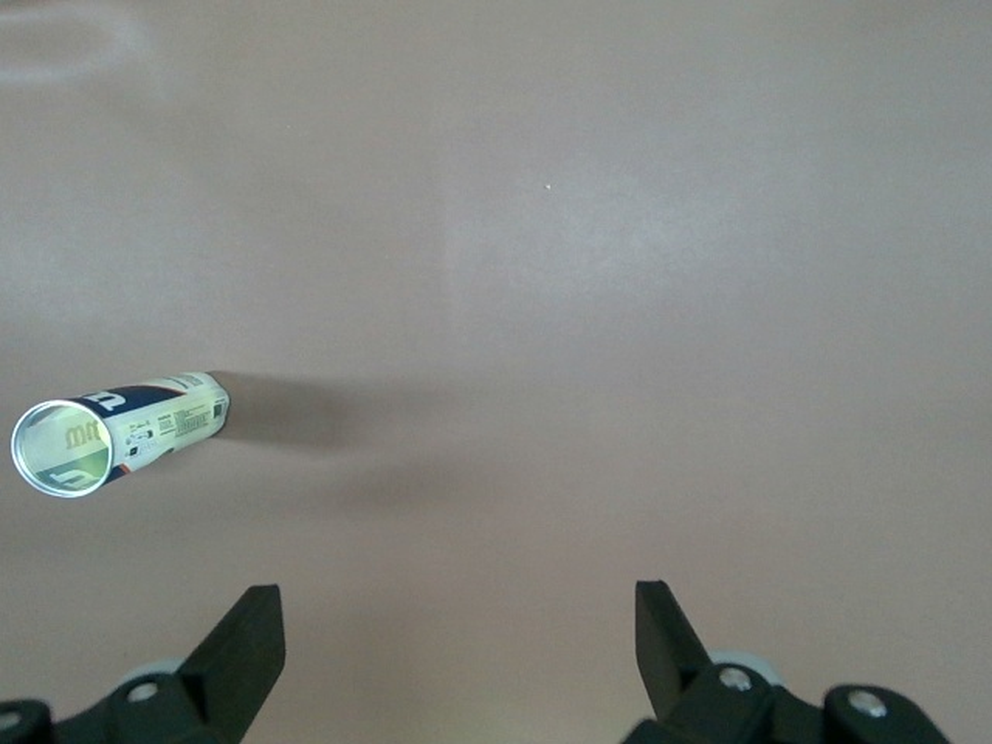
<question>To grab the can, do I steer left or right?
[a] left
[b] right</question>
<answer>a</answer>
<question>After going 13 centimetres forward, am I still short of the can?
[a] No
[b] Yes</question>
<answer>b</answer>
